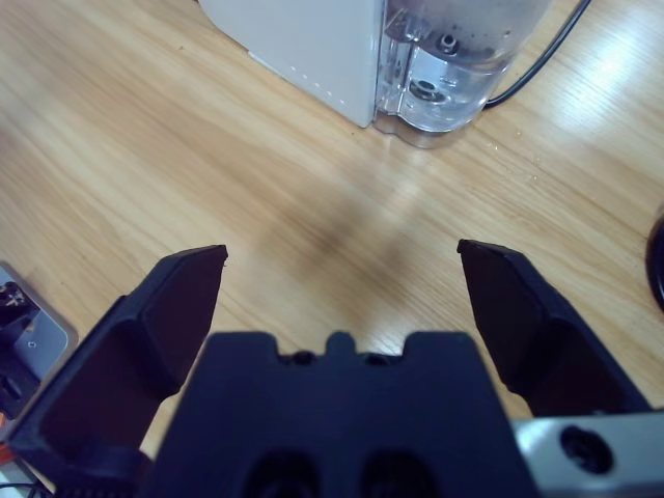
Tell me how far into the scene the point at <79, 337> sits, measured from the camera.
~0.243 meters.
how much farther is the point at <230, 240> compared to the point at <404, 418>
~0.201 meters.
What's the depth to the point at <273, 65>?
~0.255 meters.
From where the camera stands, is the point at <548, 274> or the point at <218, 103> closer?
The point at <548, 274>.
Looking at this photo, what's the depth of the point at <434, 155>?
~0.245 meters.
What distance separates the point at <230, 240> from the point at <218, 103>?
~0.121 meters.
